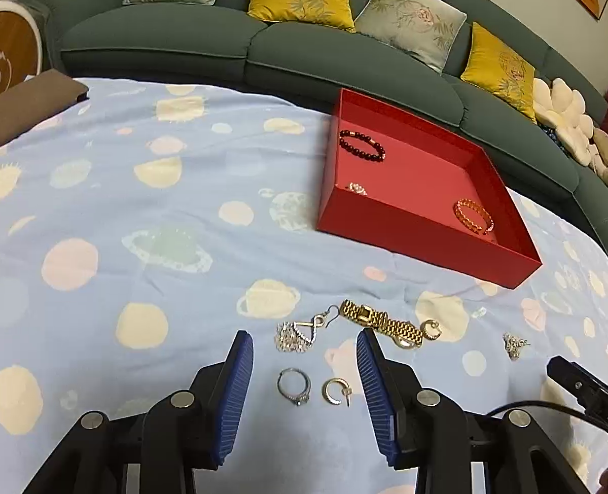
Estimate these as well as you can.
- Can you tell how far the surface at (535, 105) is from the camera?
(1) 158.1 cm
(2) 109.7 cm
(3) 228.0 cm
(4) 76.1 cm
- 2
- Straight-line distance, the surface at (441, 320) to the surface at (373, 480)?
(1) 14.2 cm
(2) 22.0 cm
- 1
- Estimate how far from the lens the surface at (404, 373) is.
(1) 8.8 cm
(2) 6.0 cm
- 1
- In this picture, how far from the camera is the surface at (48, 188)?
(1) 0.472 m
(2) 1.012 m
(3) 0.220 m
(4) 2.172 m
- 3
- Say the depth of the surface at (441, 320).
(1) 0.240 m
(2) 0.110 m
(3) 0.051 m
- 1
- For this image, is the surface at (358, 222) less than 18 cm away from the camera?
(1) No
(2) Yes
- 1
